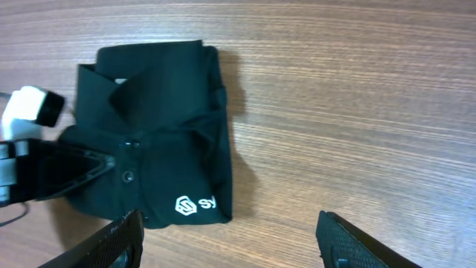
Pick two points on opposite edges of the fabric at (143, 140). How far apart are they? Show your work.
Physical span ~ 21.2 cm
Endpoints: (137, 45), (150, 227)
Apparent span = sqrt((150 - 137)**2 + (227 - 45)**2) = 182 px
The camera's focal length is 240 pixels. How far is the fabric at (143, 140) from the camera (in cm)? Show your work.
Distance = focal length * physical span / apparent span = 240 * 21.2 / 182 = 28.0 cm
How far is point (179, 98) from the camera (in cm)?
24.5
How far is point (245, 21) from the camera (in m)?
0.267
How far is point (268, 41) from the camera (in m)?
0.259
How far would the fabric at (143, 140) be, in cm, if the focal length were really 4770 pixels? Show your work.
Distance = focal length * physical span / apparent span = 4770 * 21.2 / 182 = 555.6 cm
